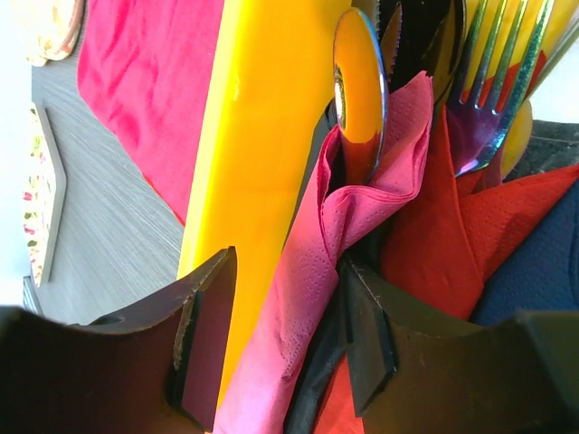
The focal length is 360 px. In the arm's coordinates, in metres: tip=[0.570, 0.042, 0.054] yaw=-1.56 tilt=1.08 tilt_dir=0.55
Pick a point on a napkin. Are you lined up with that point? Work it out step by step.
Napkin: pixel (332, 221)
Where the gripper would land, going straight down: (331, 252)
Gap right in the image ≈ 0.035 m
Gap up in the image ≈ 0.017 m
Image right, in the arm's axes = (cos(yaw), sin(yaw)) = (cos(-1.56), sin(-1.56)) = (0.011, -1.000)
Image up, in the arm's axes = (-sin(yaw), cos(yaw)) = (1.000, 0.011)
Move = gap right × image right + gap up × image up = 0.035 × (0.011, -1.000) + 0.017 × (1.000, 0.011) = (0.017, -0.035) m
Goal = tip + move = (0.570, 0.042) + (0.017, -0.035) = (0.587, 0.007) m
Distance to move = √(0.017² + (-0.035)²) = 0.039 m
Lined up (within 0.02 m)? 0.039 ≥ 0.02, so no
